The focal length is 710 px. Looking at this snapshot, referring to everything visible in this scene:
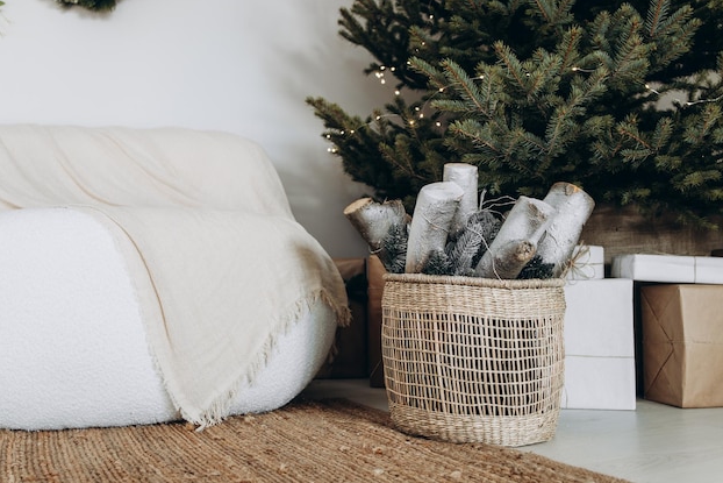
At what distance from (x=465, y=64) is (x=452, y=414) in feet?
3.04

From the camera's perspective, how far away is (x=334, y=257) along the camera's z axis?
216 cm

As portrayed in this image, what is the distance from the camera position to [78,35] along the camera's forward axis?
203cm

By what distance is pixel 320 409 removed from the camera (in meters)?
1.50

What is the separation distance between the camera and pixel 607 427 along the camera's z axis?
4.40 ft

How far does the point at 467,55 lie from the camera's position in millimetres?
1671

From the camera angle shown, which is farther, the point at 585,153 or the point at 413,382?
the point at 585,153

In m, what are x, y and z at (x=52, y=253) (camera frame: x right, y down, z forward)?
(-0.53, 0.02, 1.20)

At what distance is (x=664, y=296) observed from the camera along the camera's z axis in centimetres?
159

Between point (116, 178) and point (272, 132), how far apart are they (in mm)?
596

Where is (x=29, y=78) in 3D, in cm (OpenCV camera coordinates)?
(-92, -45, 197)

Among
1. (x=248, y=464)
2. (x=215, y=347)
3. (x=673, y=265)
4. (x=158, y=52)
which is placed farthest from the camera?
(x=158, y=52)

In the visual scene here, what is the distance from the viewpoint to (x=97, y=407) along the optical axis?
4.11ft

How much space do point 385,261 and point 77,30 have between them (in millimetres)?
1284

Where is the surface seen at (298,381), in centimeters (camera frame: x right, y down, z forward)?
(-13, 28, 144)

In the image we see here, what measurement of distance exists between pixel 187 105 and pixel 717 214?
4.90ft

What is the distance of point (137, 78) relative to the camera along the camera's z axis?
6.86 ft

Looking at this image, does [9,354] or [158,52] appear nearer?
[9,354]

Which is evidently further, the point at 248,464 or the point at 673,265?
the point at 673,265

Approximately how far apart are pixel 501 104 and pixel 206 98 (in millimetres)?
1060

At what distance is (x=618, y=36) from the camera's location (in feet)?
4.77

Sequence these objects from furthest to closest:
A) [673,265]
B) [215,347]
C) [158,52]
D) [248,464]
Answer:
[158,52] > [673,265] > [215,347] > [248,464]

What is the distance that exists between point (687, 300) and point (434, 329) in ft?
2.23
